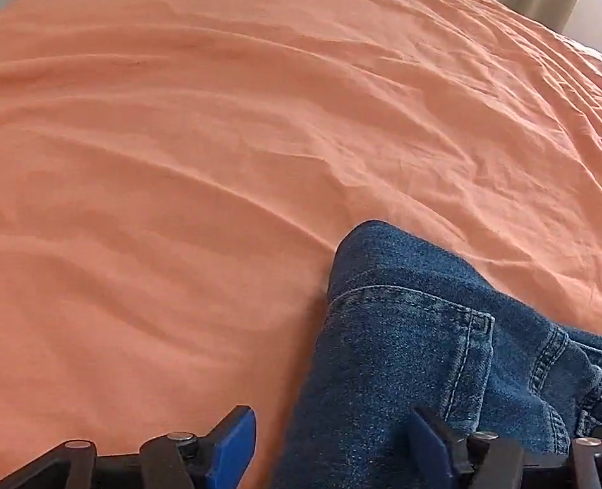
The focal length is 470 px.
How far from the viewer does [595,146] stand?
0.43 metres

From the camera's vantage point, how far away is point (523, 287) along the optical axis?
0.916ft

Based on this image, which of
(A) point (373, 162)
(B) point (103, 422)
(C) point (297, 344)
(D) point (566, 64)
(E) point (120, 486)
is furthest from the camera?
(D) point (566, 64)

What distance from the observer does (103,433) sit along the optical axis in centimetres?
17.3

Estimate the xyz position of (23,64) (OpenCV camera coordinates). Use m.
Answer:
(-0.240, -0.162, 0.338)

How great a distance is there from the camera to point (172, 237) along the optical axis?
0.825 ft

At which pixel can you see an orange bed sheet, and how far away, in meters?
(139, 133), 0.308 meters

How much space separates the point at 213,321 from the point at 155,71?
0.24 metres

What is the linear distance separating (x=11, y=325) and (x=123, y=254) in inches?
2.77

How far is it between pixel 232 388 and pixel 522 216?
25.5cm

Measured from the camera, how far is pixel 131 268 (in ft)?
0.76

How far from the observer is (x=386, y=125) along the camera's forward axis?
366 millimetres

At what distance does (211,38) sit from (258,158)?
0.553 feet

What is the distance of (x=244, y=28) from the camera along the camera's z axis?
1.438 ft

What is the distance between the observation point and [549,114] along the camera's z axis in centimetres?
46.9

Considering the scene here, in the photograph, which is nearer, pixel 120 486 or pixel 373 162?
pixel 120 486

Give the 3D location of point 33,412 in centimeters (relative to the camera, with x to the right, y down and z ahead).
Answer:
(-11.6, 6.7, 17.0)
